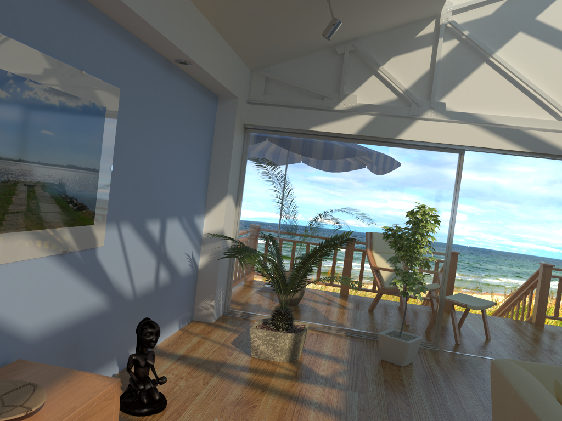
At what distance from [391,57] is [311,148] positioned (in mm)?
1192

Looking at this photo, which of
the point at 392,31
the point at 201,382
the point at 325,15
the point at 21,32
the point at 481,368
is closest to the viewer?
the point at 21,32

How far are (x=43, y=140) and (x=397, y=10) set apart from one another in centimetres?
333

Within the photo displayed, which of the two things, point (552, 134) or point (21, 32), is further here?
point (552, 134)

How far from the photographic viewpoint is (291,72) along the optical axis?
497 centimetres

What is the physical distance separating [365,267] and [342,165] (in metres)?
1.06

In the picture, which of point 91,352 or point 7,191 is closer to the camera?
point 7,191

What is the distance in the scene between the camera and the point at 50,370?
2.14 m

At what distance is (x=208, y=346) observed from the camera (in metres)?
4.06

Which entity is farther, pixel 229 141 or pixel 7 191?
pixel 229 141

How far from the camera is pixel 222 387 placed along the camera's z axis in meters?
3.28

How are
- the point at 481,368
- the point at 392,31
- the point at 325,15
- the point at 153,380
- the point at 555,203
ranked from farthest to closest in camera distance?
the point at 555,203
the point at 392,31
the point at 481,368
the point at 325,15
the point at 153,380

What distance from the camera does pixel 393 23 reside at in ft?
15.3

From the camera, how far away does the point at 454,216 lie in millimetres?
4742

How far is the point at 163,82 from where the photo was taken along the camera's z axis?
3.45 metres

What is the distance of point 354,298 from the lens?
4938 millimetres

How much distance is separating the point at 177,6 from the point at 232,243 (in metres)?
2.63

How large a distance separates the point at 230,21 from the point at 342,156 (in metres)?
1.82

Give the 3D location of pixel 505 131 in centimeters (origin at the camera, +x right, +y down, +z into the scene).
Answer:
(210, -74, 455)

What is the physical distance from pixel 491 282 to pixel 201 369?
903cm

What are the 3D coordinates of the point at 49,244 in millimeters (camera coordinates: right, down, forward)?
(-1134, 168, 2381)

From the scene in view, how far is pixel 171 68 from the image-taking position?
11.7 feet

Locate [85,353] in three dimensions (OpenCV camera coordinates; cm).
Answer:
(-115, 84, 287)
